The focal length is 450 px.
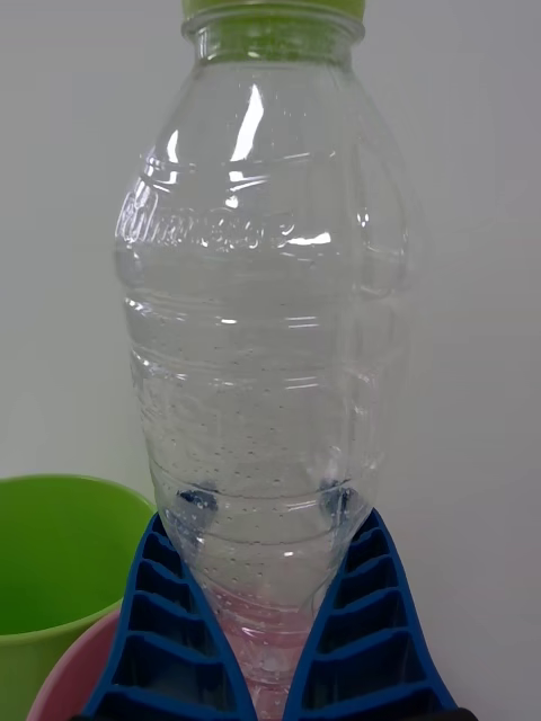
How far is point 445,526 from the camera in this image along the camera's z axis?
311mm

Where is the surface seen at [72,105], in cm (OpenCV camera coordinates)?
(-19.7, -26.4, 44.6)

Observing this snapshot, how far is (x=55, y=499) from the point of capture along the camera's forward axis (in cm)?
37.3

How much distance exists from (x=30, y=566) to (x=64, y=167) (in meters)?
0.389

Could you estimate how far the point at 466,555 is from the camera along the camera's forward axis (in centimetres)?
30.7

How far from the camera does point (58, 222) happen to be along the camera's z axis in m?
0.474

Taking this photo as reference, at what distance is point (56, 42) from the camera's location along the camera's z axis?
17.33 inches

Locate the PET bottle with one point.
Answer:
(259,338)

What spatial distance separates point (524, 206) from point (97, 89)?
39.8 centimetres

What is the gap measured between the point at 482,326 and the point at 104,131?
0.388m

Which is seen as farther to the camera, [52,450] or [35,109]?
[52,450]

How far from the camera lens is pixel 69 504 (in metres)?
0.376

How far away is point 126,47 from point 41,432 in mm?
423

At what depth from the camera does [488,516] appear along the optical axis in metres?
0.298

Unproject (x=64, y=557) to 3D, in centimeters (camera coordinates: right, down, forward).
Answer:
(-17.5, 16.8, 38.1)

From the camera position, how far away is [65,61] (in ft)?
1.445

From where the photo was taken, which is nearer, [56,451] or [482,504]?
[482,504]
